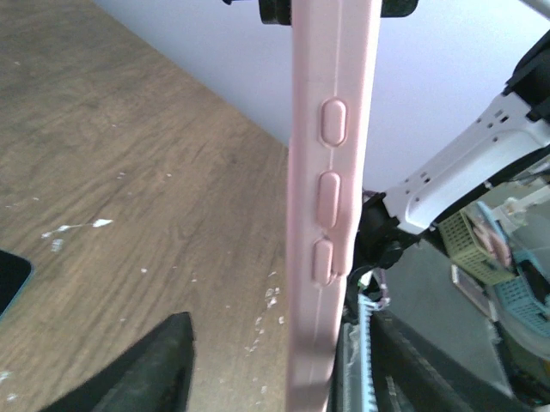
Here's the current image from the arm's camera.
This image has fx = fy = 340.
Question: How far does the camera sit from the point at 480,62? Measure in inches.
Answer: Roughly 24.4 inches from the viewpoint.

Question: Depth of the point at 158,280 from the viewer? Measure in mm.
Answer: It's roughly 362 millimeters from the lens.

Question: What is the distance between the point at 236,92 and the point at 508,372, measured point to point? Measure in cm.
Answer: I get 83.3 centimeters.

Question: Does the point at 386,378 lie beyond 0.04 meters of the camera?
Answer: yep

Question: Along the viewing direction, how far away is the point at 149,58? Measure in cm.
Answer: Looks like 61.3 centimeters.

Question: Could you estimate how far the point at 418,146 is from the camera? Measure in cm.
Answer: I'd estimate 74.5 centimeters.

